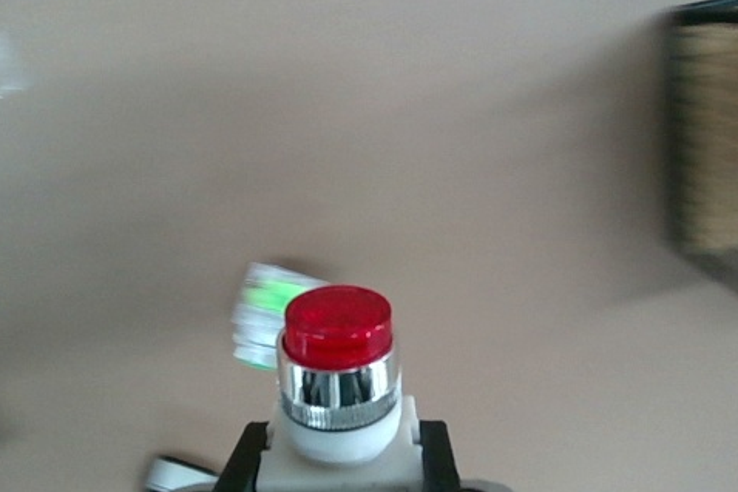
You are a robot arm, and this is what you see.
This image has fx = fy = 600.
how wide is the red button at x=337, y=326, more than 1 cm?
yes
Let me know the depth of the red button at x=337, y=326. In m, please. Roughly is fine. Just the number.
0.13
